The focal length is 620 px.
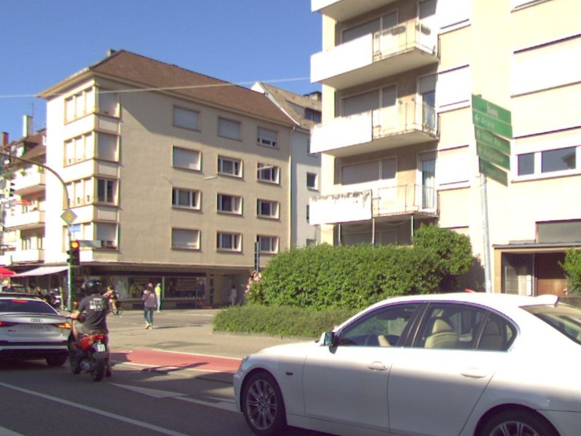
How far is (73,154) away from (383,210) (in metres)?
27.5

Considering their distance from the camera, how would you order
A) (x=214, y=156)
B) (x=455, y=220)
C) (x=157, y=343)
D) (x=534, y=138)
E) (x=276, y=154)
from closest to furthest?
(x=157, y=343) < (x=534, y=138) < (x=455, y=220) < (x=214, y=156) < (x=276, y=154)

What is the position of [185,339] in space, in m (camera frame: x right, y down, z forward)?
(-2.96, 3.38, 17.81)

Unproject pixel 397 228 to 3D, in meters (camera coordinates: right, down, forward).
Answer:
(4.07, 0.37, 23.00)

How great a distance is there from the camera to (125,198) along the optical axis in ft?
136

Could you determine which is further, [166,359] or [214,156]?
[214,156]

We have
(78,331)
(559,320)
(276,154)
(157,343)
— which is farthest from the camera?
(276,154)

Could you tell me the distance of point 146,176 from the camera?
4260cm

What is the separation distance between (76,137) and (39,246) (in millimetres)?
12513

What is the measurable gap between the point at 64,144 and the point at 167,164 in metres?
6.79

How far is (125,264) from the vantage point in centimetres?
3969

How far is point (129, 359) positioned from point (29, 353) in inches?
89.1

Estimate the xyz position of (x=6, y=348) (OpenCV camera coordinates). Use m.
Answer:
(-5.15, 2.34, 11.73)

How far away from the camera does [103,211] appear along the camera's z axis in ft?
133

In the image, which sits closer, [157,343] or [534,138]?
[157,343]

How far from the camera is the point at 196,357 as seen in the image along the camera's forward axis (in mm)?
13320

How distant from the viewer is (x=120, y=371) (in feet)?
37.9

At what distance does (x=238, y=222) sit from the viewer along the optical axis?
155 ft

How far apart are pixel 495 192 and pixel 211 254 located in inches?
1127

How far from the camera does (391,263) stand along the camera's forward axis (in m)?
17.5

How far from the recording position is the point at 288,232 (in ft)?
166

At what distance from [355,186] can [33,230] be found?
34.6 metres
